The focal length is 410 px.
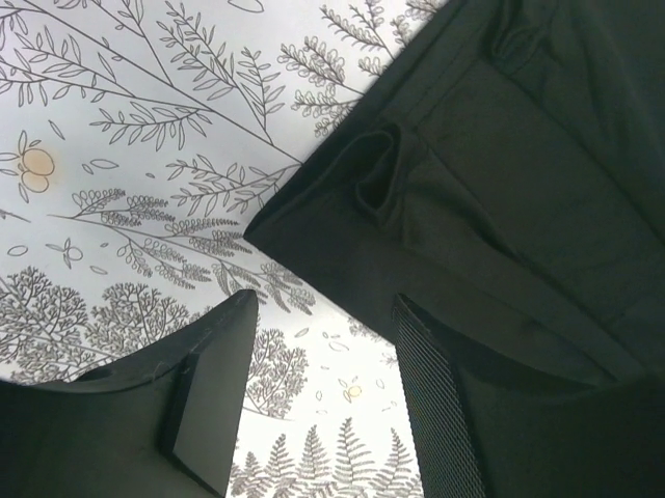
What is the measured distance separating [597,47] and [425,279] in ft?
0.383

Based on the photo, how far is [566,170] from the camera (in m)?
0.181

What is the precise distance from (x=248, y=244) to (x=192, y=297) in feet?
0.114

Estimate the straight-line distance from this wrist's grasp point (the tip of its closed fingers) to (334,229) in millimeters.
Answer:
38

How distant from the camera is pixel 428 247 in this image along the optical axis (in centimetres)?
18.7

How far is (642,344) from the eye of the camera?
23.6 centimetres

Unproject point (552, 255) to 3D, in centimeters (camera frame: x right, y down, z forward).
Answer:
(11.2, 0.1, 19.9)

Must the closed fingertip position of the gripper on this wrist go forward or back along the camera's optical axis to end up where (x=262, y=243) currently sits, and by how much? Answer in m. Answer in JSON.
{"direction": "forward", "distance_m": 0.022}

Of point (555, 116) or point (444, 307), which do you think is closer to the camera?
point (555, 116)

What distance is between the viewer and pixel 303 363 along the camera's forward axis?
0.664ft

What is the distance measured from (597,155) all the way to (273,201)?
14.5 cm

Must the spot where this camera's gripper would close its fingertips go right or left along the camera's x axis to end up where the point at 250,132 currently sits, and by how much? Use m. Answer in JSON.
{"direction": "left", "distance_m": 0.026}

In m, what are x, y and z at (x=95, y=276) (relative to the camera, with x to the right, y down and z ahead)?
(-0.094, 0.010, 0.165)

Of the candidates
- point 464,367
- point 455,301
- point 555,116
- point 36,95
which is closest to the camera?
point 464,367

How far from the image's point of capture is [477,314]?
20.9 cm

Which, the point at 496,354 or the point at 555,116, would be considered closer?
the point at 496,354

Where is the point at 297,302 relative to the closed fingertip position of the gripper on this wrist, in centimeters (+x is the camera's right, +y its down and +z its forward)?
(-1.1, 0.5, 3.8)

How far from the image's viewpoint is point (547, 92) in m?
0.164

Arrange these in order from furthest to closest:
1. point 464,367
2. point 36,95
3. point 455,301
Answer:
1. point 455,301
2. point 36,95
3. point 464,367

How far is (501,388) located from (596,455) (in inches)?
0.83

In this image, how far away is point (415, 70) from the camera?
15.2cm

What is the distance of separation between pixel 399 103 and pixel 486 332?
0.129 meters

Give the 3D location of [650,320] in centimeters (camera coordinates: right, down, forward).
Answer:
(18.6, 3.8, 22.9)

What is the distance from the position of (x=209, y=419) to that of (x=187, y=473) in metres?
0.015

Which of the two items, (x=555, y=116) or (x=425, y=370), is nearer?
(x=425, y=370)

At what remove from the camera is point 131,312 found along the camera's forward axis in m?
0.175

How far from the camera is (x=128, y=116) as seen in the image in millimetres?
143
